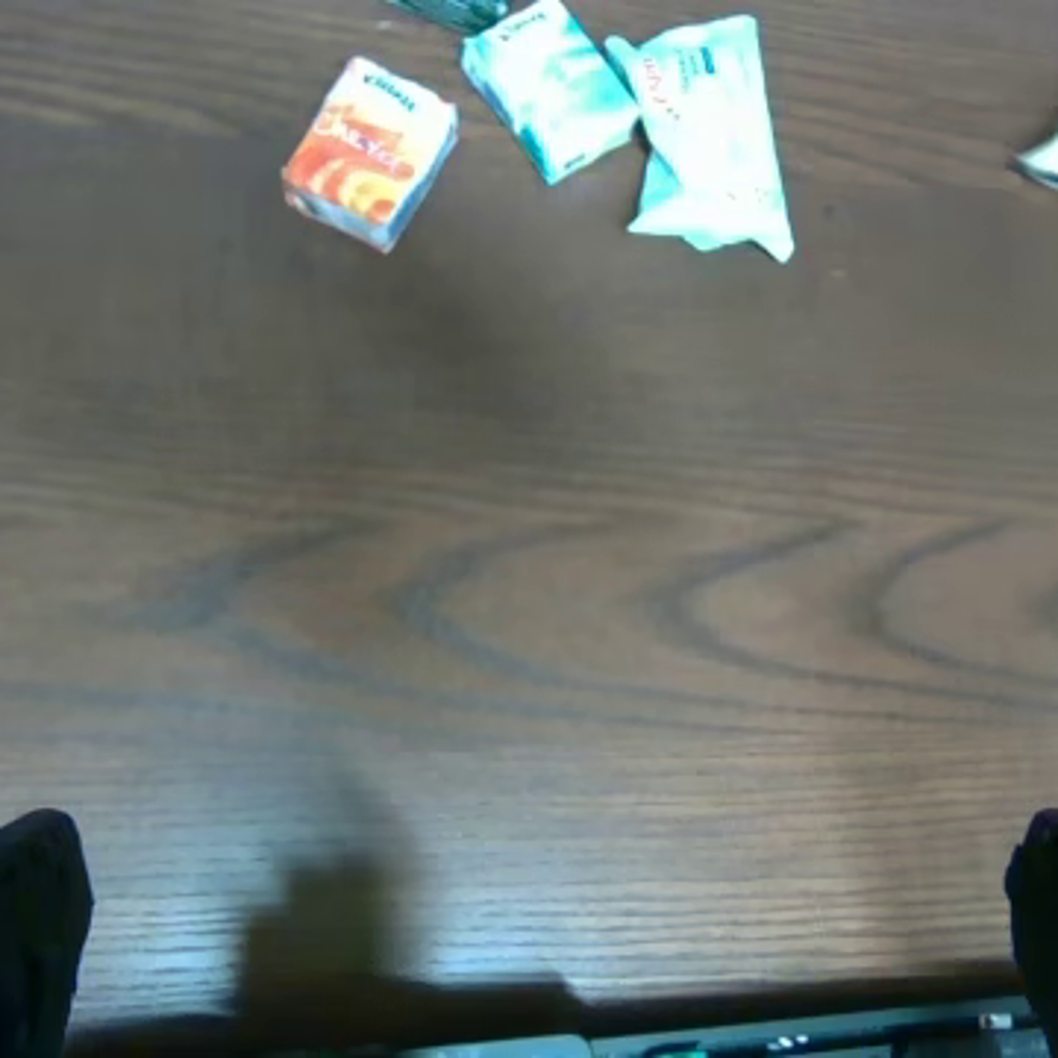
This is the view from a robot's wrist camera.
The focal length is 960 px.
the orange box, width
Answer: Approximately 5.6 cm.
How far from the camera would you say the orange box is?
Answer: That's 42.1 cm.
